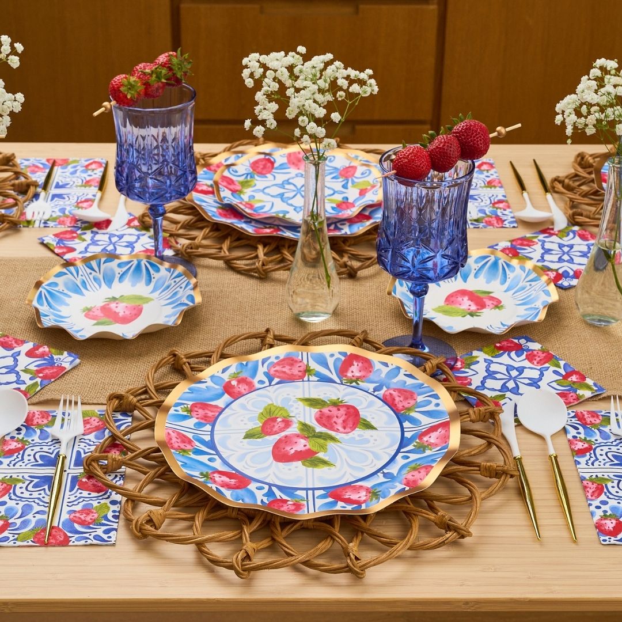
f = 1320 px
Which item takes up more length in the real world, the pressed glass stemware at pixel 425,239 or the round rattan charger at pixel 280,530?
the round rattan charger
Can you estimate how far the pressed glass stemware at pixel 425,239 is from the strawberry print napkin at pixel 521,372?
0.5 ft
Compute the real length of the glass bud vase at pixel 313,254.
0.5 ft
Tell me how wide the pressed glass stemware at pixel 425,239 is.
0.3 ft
